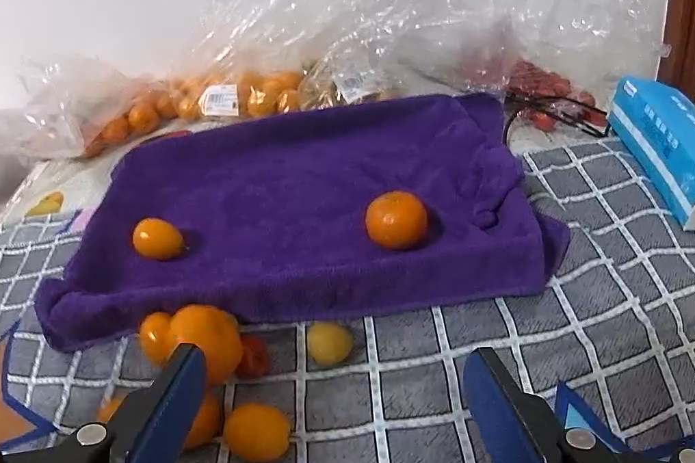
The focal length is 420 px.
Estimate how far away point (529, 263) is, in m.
0.238
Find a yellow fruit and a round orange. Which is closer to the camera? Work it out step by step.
Yellow fruit: at (330, 342), depth: about 22.9 cm
Round orange: at (395, 221), depth: about 27.2 cm
Compare the depths: 22.9 < 27.2
Closer: yellow fruit
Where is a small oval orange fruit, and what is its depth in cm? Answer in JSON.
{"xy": [157, 239], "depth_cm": 29.7}
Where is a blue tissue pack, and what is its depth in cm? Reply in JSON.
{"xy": [683, 152], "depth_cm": 24.1}
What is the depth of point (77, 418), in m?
0.218
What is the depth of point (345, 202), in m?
0.331
